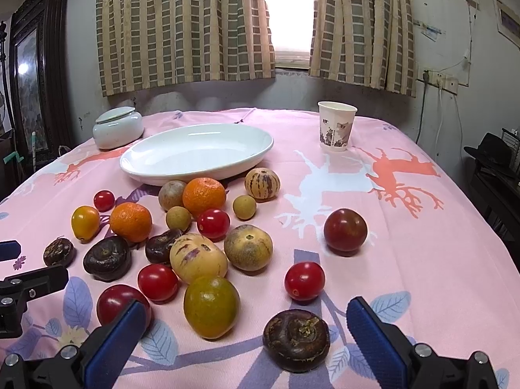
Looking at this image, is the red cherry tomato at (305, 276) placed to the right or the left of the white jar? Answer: right
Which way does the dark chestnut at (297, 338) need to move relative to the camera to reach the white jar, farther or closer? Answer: farther
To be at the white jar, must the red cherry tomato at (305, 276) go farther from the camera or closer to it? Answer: farther
